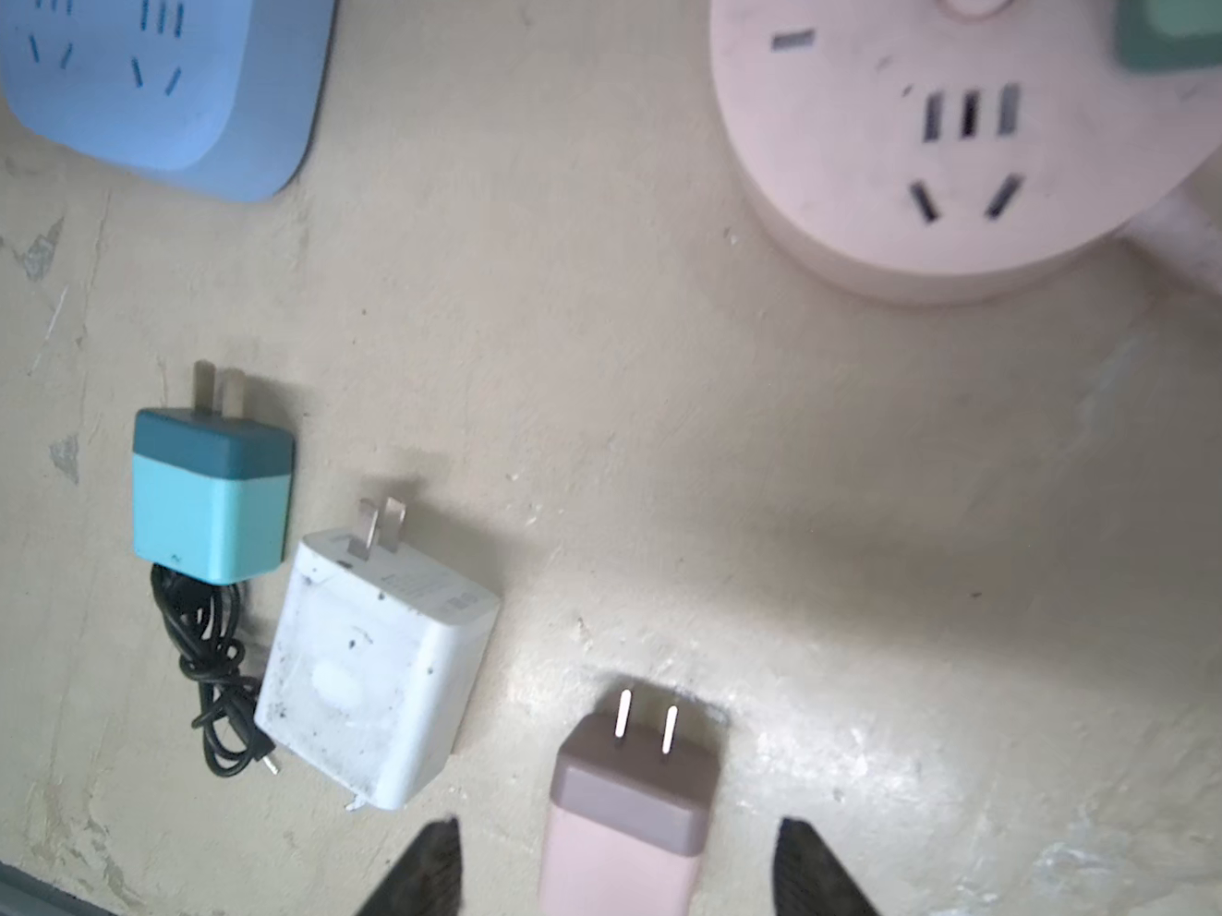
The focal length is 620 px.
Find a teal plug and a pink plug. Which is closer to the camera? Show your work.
Teal plug: at (211, 494), depth ≈ 18.6 cm
Pink plug: at (627, 847), depth ≈ 15.9 cm
Depths: 15.9 < 18.6
Closer: pink plug
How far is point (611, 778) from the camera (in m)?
0.159
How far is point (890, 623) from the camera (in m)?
0.161
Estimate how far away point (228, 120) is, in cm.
16.8
